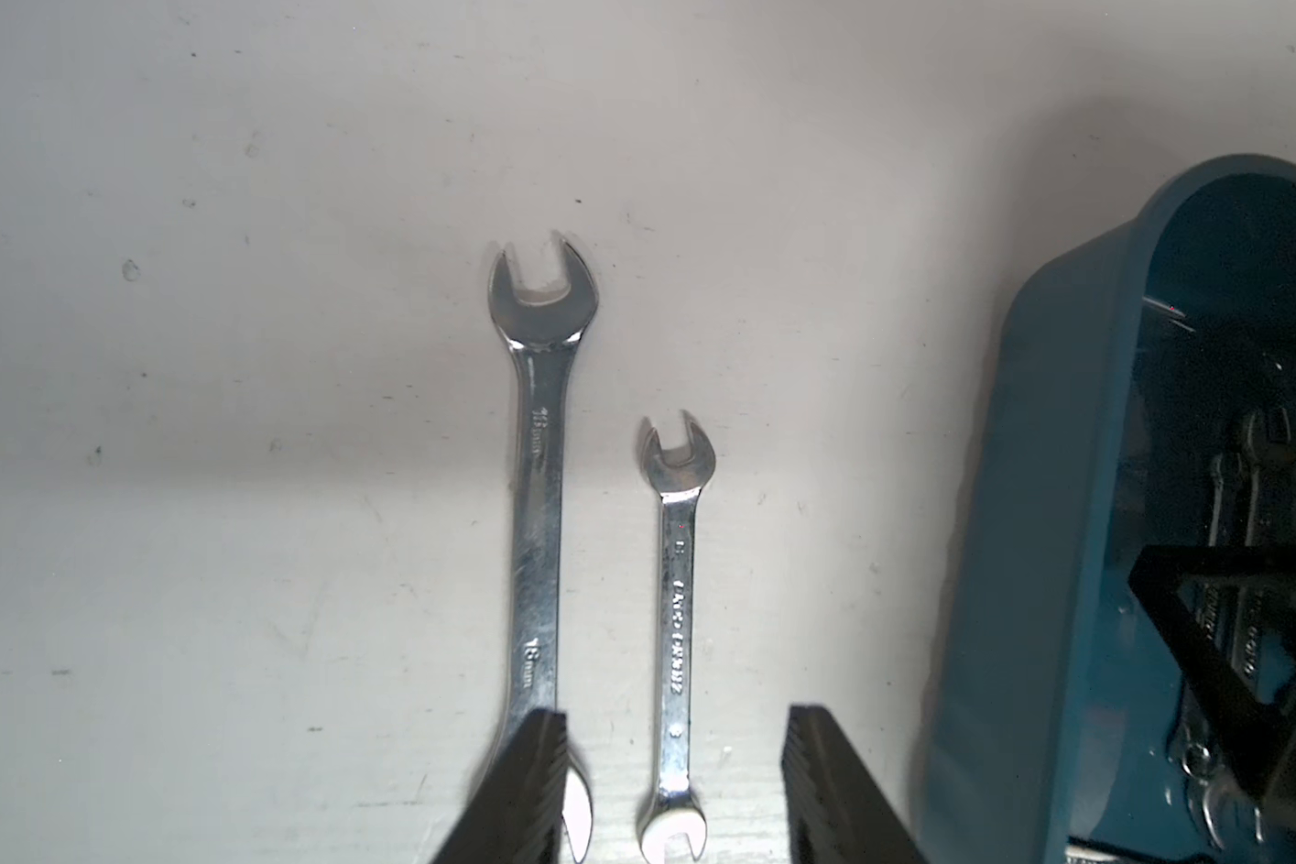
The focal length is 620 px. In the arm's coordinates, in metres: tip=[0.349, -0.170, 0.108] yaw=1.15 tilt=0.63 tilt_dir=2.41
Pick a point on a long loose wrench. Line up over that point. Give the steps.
Long loose wrench: pixel (537, 510)
Going straight down, the gripper lands at: (613, 602)
Gap right in the image ≈ -0.024 m
Gap up in the image ≈ 0.027 m
Image right, in the arm's axes = (cos(yaw), sin(yaw)) = (cos(1.15), sin(1.15)) = (0.408, 0.913)
Image up, in the arm's axes = (-sin(yaw), cos(yaw)) = (-0.913, 0.408)
Move = gap right × image right + gap up × image up = -0.024 × (0.408, 0.913) + 0.027 × (-0.913, 0.408) = (-0.034, -0.011) m
Goal = tip + move = (0.349, -0.170) + (-0.034, -0.011) = (0.315, -0.181) m
Length of the move = √((-0.034)² + (-0.011)²) = 0.036 m
Lined up to begin with (within 0.02 m)? 0.036 ≥ 0.02, so no
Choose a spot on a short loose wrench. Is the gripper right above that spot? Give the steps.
Short loose wrench: pixel (678, 605)
Going straight down, the gripper lands at: (613, 602)
Gap right in the image ≈ 0.020 m
Gap up in the image ≈ -0.001 m
Image right, in the arm's axes = (cos(yaw), sin(yaw)) = (cos(1.15), sin(1.15)) = (0.408, 0.913)
Image up, in the arm's axes = (-sin(yaw), cos(yaw)) = (-0.913, 0.408)
Move = gap right × image right + gap up × image up = 0.020 × (0.408, 0.913) + (-0.001) × (-0.913, 0.408) = (0.009, 0.018) m
Goal = tip + move = (0.349, -0.170) + (0.009, 0.018) = (0.358, -0.152) m
Length of the move = √(0.009² + 0.018²) = 0.02012 m
Lined up (within 0.02 m)? 0.02012 ≥ 0.02, so no
